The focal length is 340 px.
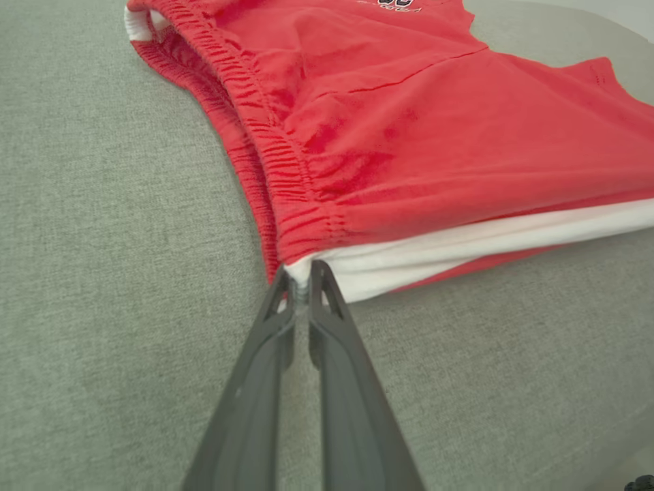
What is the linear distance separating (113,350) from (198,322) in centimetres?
2.9

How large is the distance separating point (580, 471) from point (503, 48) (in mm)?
302

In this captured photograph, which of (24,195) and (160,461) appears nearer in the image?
(160,461)

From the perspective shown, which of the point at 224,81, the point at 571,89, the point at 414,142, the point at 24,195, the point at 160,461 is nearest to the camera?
the point at 160,461

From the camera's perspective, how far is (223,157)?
15.2 cm

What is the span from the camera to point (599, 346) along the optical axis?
0.163 metres

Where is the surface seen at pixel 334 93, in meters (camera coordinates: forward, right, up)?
(0.171, 0.003, 0.079)

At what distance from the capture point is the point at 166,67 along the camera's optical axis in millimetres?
173

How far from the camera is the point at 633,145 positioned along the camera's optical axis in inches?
8.78

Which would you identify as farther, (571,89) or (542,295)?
(571,89)

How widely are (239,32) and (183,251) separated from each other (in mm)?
134

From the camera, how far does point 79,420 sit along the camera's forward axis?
98mm

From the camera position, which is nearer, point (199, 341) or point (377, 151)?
point (199, 341)

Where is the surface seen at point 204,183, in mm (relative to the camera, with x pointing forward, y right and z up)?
(142, -54, 28)

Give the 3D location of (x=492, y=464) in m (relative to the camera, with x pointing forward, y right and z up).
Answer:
(0.129, 0.062, -0.082)

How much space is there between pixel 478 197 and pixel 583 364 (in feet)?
0.294

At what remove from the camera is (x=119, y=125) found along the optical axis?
0.489ft

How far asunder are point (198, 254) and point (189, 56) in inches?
4.83

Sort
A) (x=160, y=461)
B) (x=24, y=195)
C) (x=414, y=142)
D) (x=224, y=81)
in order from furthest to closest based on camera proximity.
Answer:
(x=414, y=142)
(x=224, y=81)
(x=24, y=195)
(x=160, y=461)

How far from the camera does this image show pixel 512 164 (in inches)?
7.19

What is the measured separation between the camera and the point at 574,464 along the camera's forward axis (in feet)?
0.463

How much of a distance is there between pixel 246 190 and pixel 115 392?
89 mm

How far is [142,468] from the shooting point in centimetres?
9.7
